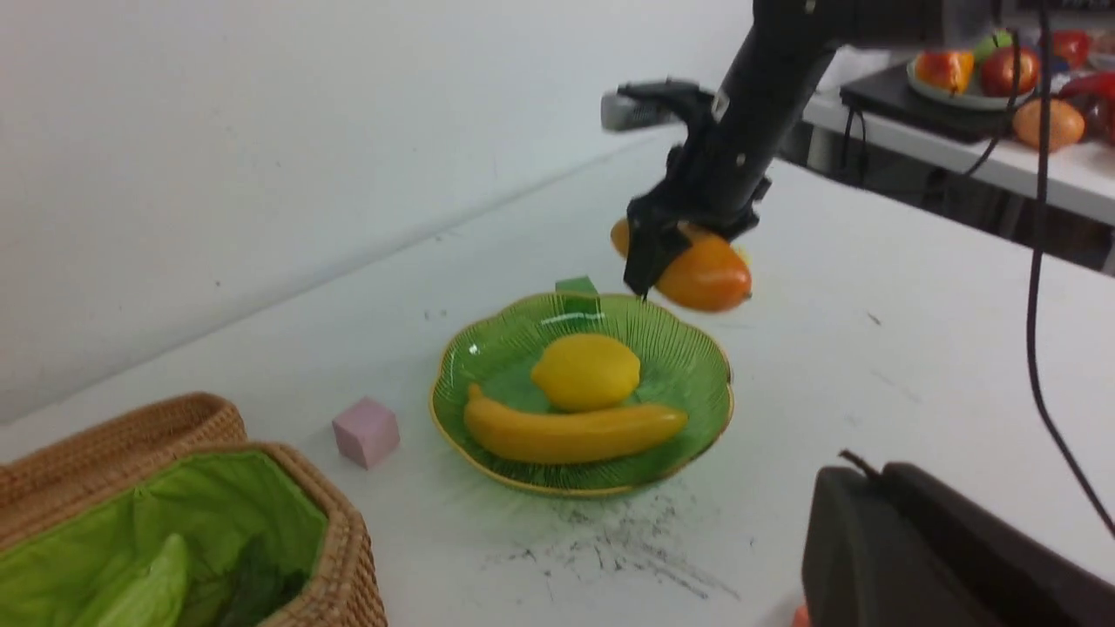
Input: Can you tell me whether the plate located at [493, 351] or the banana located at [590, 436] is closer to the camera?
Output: The banana.
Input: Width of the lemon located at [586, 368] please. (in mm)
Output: Approx. 88 millimetres.
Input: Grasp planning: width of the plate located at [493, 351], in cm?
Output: Approx. 24.4 centimetres.
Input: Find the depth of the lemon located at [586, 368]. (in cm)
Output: Approx. 61.5 centimetres.
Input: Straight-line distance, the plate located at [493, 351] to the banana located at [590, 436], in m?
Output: Approx. 0.153 metres.
